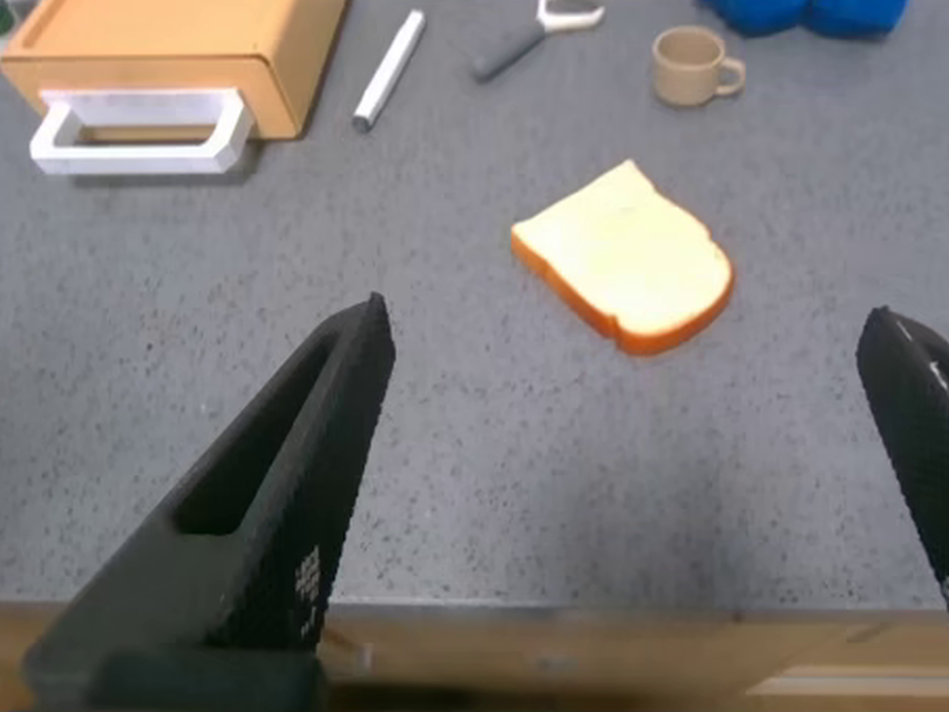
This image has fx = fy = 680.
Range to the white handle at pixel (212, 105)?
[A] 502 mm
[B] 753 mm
[A] 502 mm
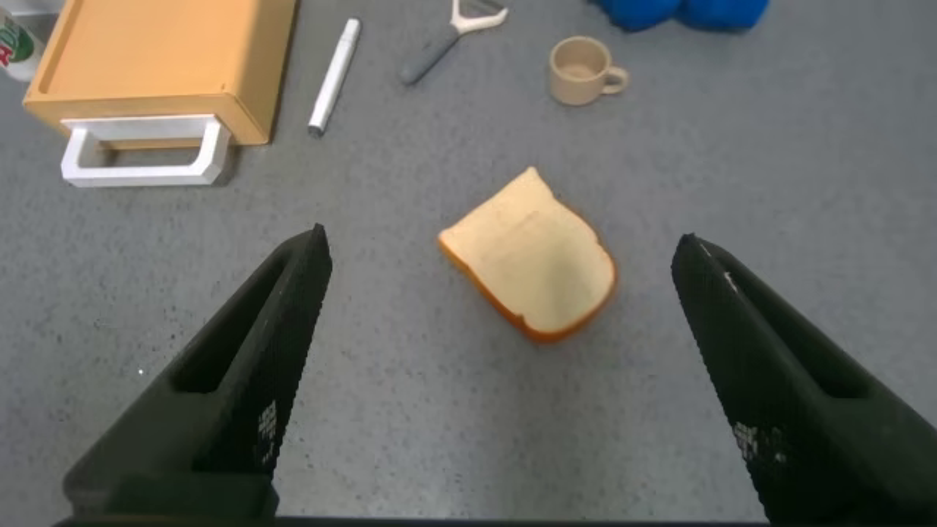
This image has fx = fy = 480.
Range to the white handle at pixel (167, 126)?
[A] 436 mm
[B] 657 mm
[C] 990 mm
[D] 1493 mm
[A] 436 mm
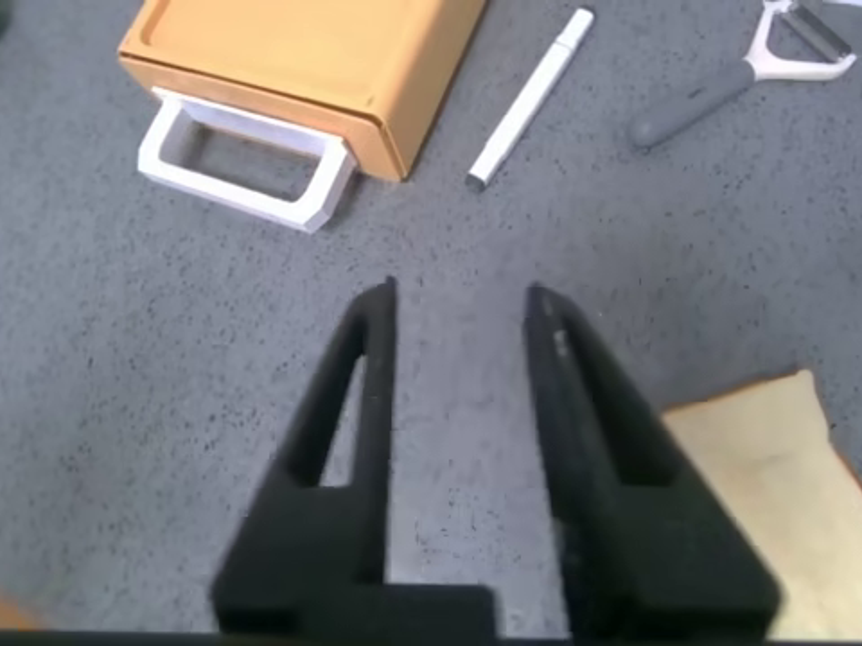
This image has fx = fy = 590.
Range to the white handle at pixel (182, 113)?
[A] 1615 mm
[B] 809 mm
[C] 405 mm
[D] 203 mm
[C] 405 mm
